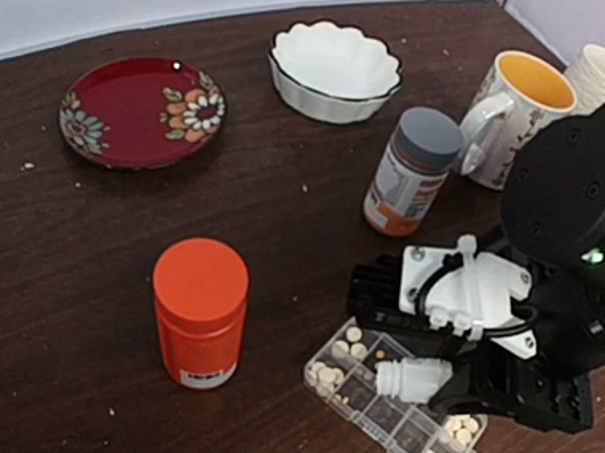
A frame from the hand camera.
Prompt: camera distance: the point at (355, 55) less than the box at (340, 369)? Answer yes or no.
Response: No

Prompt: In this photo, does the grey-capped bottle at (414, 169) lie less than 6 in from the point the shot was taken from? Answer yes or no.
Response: No

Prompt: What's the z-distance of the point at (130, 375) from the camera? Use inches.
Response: 13.7 in

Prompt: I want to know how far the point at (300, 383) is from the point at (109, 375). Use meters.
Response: 0.135 m

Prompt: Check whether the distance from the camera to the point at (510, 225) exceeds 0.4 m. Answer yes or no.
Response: No

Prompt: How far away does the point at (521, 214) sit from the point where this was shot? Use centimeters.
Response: 18.9 cm

